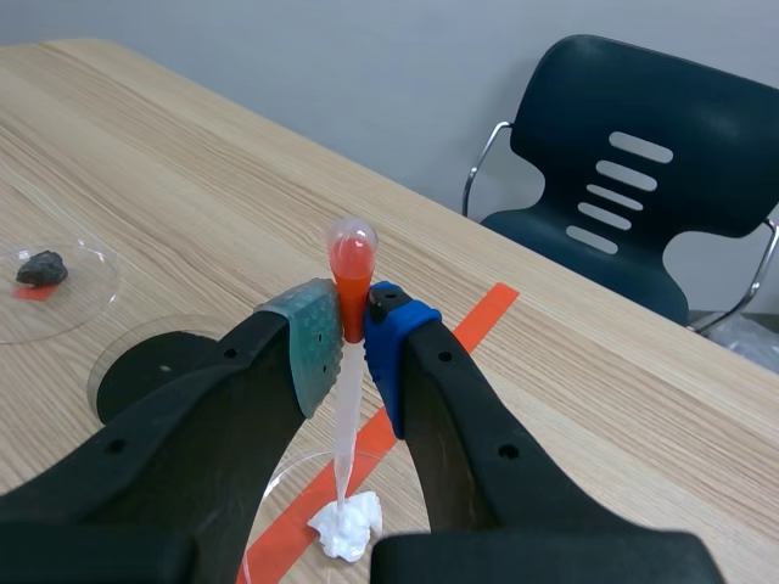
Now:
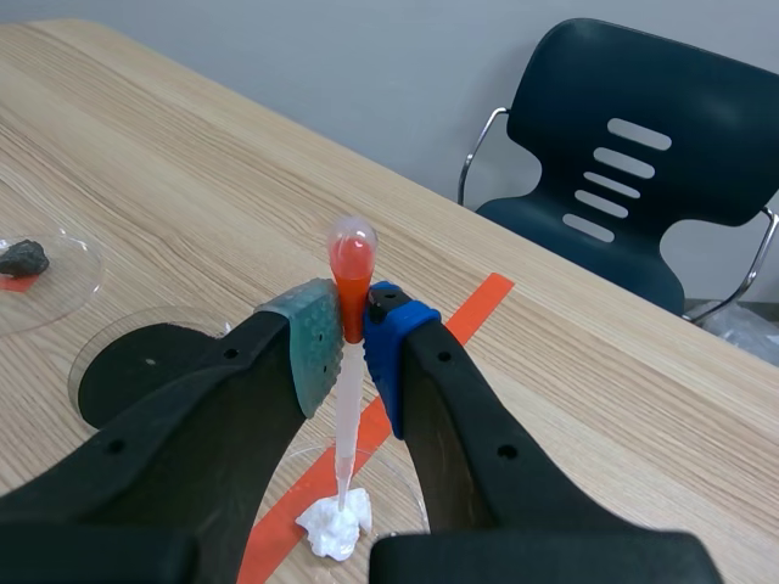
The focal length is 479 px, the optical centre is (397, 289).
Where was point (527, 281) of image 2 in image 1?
[531, 291]
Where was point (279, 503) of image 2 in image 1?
[291, 505]
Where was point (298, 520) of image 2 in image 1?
[310, 522]
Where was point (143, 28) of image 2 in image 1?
[154, 46]
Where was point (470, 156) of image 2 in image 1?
[474, 169]
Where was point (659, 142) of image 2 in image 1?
[661, 156]
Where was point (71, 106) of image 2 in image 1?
[87, 122]
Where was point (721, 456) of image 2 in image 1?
[724, 463]
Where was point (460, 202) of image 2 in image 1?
[465, 214]
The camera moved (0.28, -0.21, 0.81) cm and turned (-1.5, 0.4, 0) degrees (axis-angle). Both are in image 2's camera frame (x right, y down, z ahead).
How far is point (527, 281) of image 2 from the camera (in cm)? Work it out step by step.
In image 1: (531, 291)
Lens distortion: small
Corrected for the turn = (531, 291) rotated by (1.5, -0.4, 0) degrees = (527, 278)
Parallax in y = 278 − 281 = -3 px, too small to triangulate
Depth by eye ≈ 37.5 cm
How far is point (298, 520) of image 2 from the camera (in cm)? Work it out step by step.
In image 1: (310, 522)
Lens distortion: small
Corrected for the turn = (310, 522) rotated by (1.5, -0.4, 0) degrees = (308, 507)
Parallax in y = 507 − 520 = -13 px
Pixels from centre = 507 − 289 = 218 px
Depth = (focal length × move down − pixels from centre × move ahead) ÷ parallax = (479 × (-0.21) − 218 × 0.81) ÷ (-13) = (-100.59 − 176.58) ÷ (-13) = -277.17 ÷ (-13) = 21.3 cm
